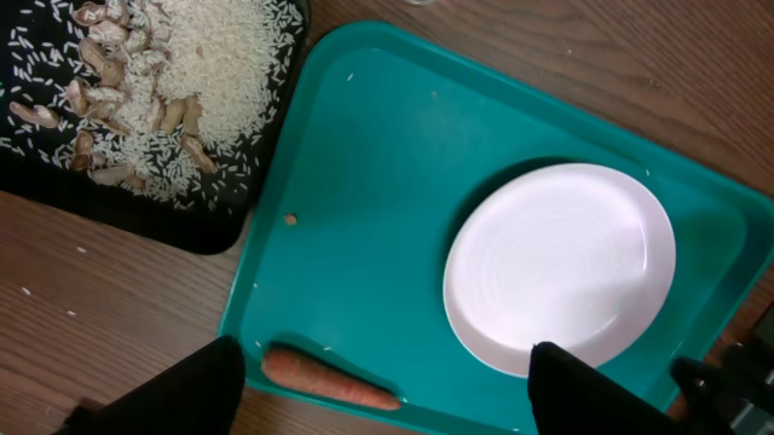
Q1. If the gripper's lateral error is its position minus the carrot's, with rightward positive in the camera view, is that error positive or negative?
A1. Positive

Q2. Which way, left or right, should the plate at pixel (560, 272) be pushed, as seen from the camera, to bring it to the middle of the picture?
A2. Left

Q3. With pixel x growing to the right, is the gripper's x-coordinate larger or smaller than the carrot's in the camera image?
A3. Larger

